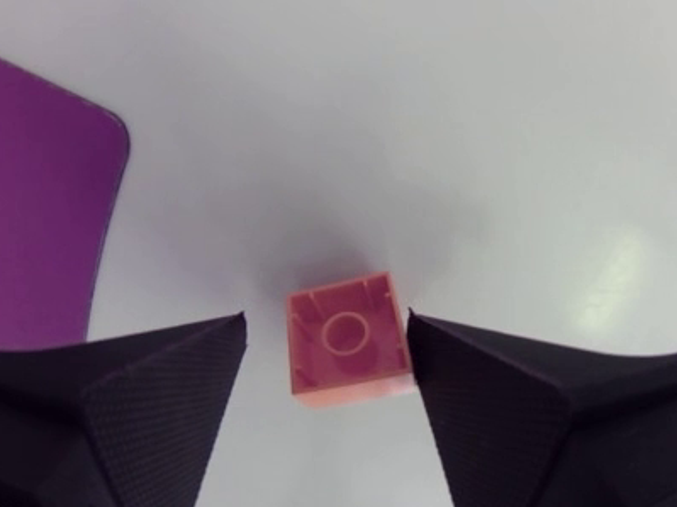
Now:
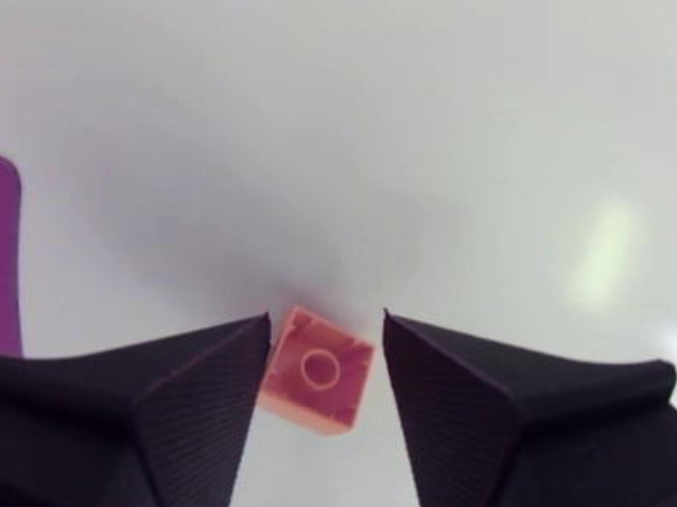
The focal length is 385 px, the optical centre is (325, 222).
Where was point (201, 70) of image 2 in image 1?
[407, 61]
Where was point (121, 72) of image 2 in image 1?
[303, 37]
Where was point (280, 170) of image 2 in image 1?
[474, 187]
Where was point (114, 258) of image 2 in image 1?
[253, 254]
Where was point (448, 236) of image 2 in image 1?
[593, 271]
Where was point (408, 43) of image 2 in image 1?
[597, 88]
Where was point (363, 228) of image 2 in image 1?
[533, 255]
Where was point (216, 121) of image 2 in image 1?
[417, 121]
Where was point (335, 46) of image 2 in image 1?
[541, 74]
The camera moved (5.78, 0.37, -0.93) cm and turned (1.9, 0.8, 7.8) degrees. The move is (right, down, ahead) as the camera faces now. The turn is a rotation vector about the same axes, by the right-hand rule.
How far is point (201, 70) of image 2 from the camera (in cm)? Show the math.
In image 1: (407, 61)
Lens distortion: too large to triangulate
Depth by eye ≈ 11.6 cm
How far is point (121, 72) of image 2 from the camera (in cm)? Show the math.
In image 1: (303, 37)
Lens distortion: too large to triangulate
Depth by eye ≈ 11.6 cm
